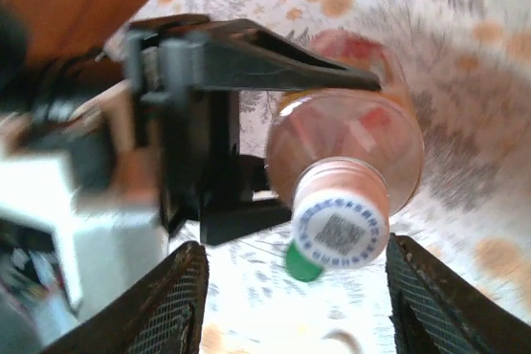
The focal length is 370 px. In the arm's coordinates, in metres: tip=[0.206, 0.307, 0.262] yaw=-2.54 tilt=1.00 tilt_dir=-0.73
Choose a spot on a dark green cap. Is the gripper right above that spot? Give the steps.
Dark green cap: at (298, 266)
Going straight down, the gripper lands at: (329, 272)
Offset right in the picture ≈ -0.085 m
Offset up in the picture ≈ 0.035 m
Picture right, in the arm's axes = (cos(yaw), sin(yaw)) = (cos(-2.54), sin(-2.54)) = (-0.824, -0.566)
Picture up, in the arm's axes = (-sin(yaw), cos(yaw)) = (0.566, -0.824)
Move = offset right * picture right + offset up * picture up = -0.085 * (-0.824, -0.566) + 0.035 * (0.566, -0.824) = (0.090, 0.019) m
New position = tip + move = (0.206, 0.307) + (0.090, 0.019) = (0.296, 0.326) m
Distance to move = sqrt(0.090^2 + 0.019^2) = 0.092 m
Lined up (within 0.02 m)? 0.092 >= 0.02, so no
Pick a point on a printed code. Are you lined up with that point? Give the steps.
Printed code: at (341, 233)
Going straight down, the gripper lands at: (329, 272)
Offset right in the picture ≈ 0.007 m
Offset up in the picture ≈ 0.011 m
Picture right, in the arm's axes = (cos(yaw), sin(yaw)) = (cos(-2.54), sin(-2.54)) = (-0.824, -0.566)
Picture up, in the arm's axes = (-sin(yaw), cos(yaw)) = (0.566, -0.824)
Move = offset right * picture right + offset up * picture up = 0.007 * (-0.824, -0.566) + 0.011 * (0.566, -0.824) = (0.000, -0.013) m
New position = tip + move = (0.206, 0.307) + (0.000, -0.013) = (0.206, 0.294) m
Distance to move = sqrt(0.000^2 + (-0.013)^2) = 0.013 m
Lined up (within 0.02 m)? 0.013 < 0.02, so yes
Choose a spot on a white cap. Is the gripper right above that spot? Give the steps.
White cap: at (341, 197)
Going straight down, the gripper lands at: (329, 272)
Offset right in the picture ≈ 0.009 m
Offset up in the picture ≈ 0.020 m
Picture right, in the arm's axes = (cos(yaw), sin(yaw)) = (cos(-2.54), sin(-2.54)) = (-0.824, -0.566)
Picture up, in the arm's axes = (-sin(yaw), cos(yaw)) = (0.566, -0.824)
Move = offset right * picture right + offset up * picture up = 0.009 * (-0.824, -0.566) + 0.020 * (0.566, -0.824) = (0.004, -0.022) m
New position = tip + move = (0.206, 0.307) + (0.004, -0.022) = (0.210, 0.285) m
Distance to move = sqrt(0.004^2 + (-0.022)^2) = 0.022 m
Lined up (within 0.02 m)? 0.022 >= 0.02, so no
